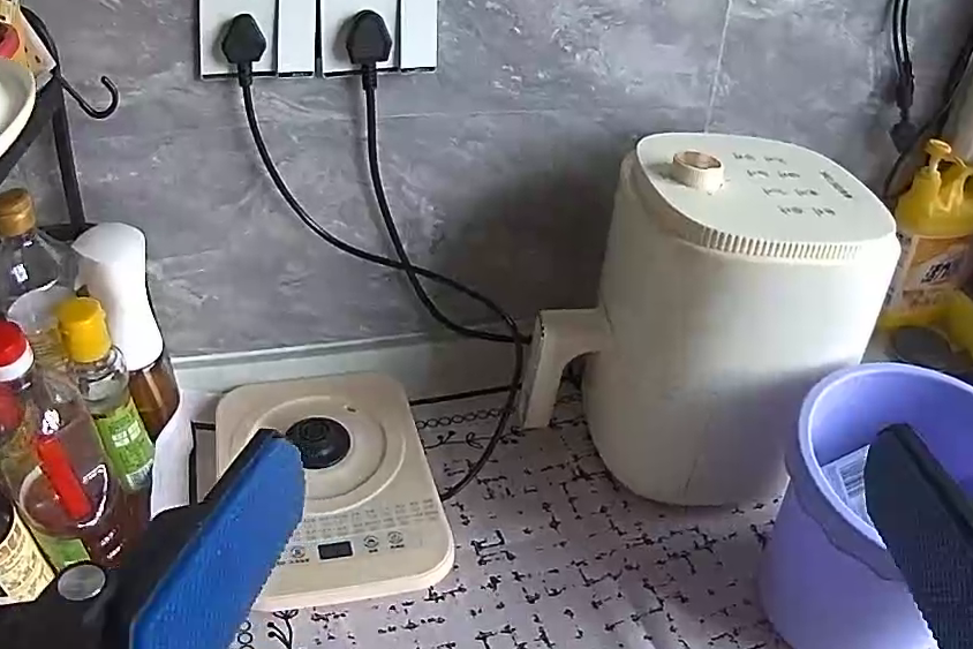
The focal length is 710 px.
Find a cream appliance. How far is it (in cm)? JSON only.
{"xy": [751, 259], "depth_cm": 43.9}
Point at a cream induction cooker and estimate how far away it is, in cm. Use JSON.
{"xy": [372, 535], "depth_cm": 46.1}
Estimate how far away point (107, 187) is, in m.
0.458
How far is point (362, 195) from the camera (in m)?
0.550
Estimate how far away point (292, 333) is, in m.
0.585
